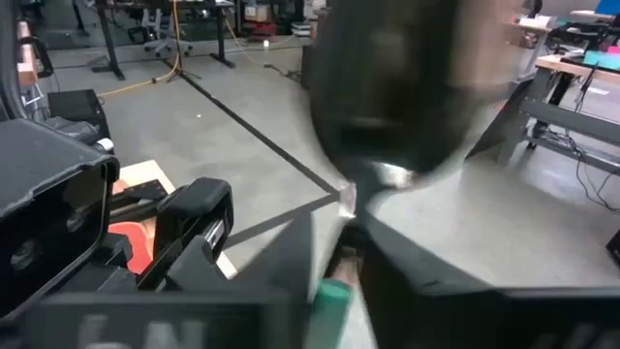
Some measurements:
Depth ordering question: the surface at [495, 156] in front of the surface at [174, 173] relative to the camera? No
Camera-wise, the surface at [289, 39] or the surface at [556, 36], which is closer? Of the surface at [289, 39] and the surface at [556, 36], the lower depth value goes to the surface at [556, 36].
Depth to the surface at [334, 143], please. The distance from the camera to the surface at [334, 143] is 0.3 feet.
Estimate the distance between the camera and the surface at [566, 69]. The surface at [566, 69] sits 6.5 feet from the camera.
Depth estimate for the surface at [249, 202], please. The surface at [249, 202] is at a depth of 6.2 feet.
